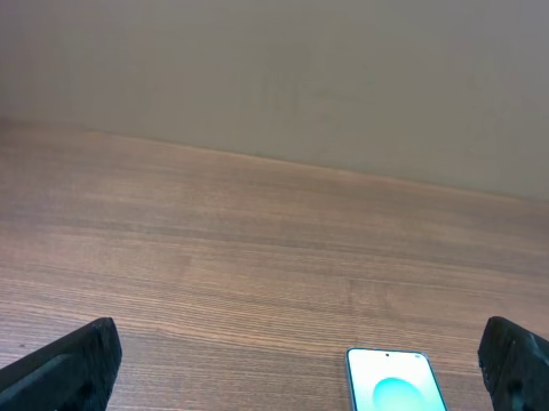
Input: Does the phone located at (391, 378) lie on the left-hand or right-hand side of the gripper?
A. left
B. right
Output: B
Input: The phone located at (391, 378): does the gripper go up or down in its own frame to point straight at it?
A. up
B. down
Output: B
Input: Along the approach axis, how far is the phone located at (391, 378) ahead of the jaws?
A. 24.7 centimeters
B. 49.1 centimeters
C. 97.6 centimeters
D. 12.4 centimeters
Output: D
